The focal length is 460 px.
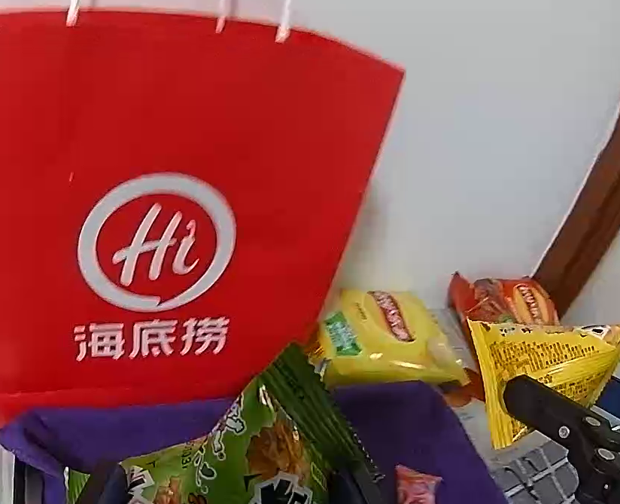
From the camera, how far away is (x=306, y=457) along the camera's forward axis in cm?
9.7

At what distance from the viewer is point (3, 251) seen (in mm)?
191

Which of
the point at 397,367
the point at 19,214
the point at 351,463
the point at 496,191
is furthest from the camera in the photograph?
the point at 496,191

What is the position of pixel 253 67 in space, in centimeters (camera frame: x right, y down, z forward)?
(-2.2, -8.5, 20.0)

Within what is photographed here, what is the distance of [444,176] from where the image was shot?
45.1cm

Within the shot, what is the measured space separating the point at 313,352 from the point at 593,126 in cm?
46.6

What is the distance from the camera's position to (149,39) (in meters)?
0.173

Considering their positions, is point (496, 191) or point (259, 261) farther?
point (496, 191)

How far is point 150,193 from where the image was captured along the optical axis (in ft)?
0.704

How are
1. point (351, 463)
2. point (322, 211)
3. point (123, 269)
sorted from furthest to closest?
point (322, 211) → point (123, 269) → point (351, 463)

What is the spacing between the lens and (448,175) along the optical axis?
0.453 metres

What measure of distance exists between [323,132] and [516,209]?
1.281 feet

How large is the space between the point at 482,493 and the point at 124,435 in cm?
27.1

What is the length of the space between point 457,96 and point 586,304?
0.397m

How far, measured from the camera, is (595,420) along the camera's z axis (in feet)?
0.492

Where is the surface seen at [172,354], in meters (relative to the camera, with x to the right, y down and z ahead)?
(-0.086, 0.063, 0.276)

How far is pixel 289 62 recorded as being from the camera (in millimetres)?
204

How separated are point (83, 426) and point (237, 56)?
0.236m

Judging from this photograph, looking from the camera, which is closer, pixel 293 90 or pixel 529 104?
pixel 293 90

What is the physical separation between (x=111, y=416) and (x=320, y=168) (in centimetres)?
20.1

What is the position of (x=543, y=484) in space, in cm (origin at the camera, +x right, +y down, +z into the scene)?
(23.4, 20.2, 36.3)

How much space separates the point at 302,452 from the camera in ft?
0.320

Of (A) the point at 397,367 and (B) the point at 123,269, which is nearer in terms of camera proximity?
(B) the point at 123,269
